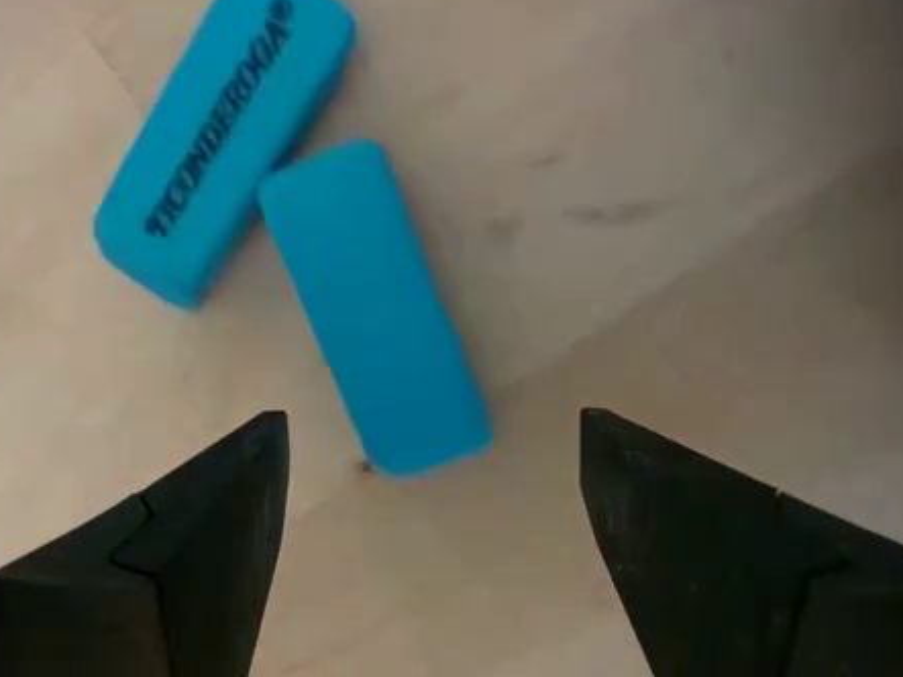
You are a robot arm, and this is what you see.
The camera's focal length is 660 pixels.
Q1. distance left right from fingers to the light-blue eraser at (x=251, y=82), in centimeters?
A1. Left 2.8 cm.

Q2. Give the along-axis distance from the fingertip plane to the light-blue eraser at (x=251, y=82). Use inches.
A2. About 0.4 in.

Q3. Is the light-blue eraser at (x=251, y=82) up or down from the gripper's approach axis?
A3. Up.

